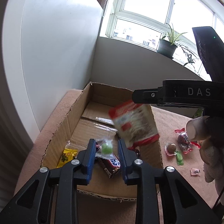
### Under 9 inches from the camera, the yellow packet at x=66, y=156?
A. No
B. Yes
B.

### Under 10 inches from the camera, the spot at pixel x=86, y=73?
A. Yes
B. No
B.

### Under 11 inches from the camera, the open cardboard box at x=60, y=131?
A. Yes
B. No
A.

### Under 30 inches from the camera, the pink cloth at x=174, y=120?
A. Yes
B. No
A.

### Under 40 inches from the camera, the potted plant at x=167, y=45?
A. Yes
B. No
A.

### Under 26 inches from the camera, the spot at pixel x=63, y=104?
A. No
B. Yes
B.

